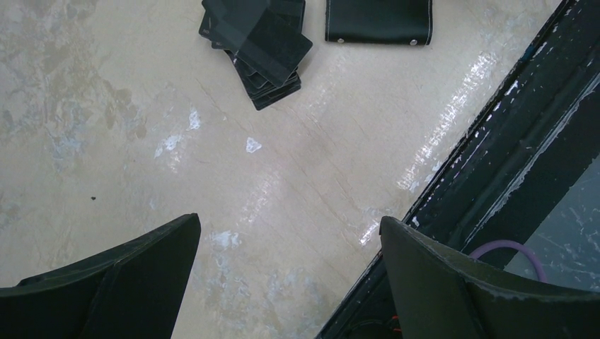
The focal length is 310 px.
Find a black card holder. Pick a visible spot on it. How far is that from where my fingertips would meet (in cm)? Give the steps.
Where the fingertips would meet: pixel (288, 222), depth ≈ 14.8 cm
Black card holder: pixel (382, 21), depth ≈ 30.0 cm
Ahead = object depth - fingertip depth = 30.0 - 14.8 = 15.2 cm
Right of the fingertips ≈ 8.5 cm
Down from the fingertips ≈ -17.4 cm
Straight-line distance = sqrt(ahead^2 + right^2 + down^2) = sqrt(15.2^2 + 8.5^2 + (-17.4)^2) = 24.6 cm
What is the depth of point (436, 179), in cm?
32.2
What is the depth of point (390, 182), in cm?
32.5
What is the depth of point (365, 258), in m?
0.334
